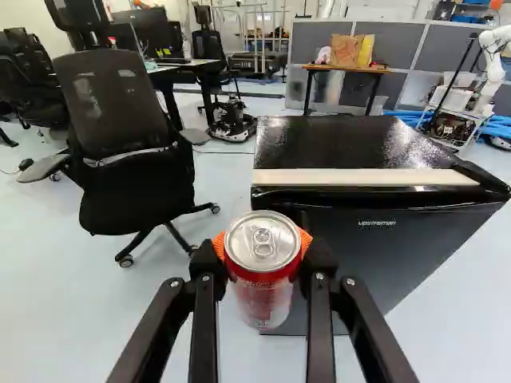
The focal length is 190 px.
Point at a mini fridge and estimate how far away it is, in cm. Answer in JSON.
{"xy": [393, 203], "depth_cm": 33.3}
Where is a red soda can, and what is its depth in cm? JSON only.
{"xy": [263, 239], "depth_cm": 13.9}
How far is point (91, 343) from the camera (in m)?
0.791
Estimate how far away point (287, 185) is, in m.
0.342
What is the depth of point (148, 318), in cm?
10.0
